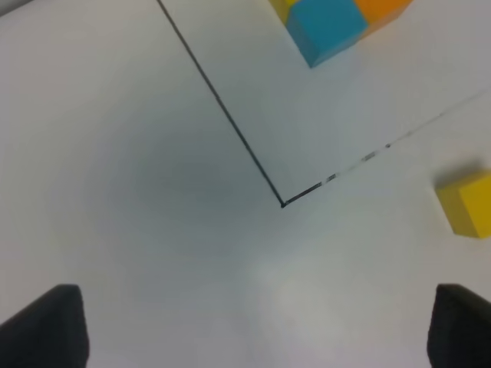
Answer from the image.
How far ahead, along the approach direction, is the yellow cube at (466, 198) from the gripper fingers? Round it.
Answer: 20 centimetres.
Measure the sideways offset of the yellow cube at (466, 198) from the jaws. Round it.
Answer: 15 centimetres right.
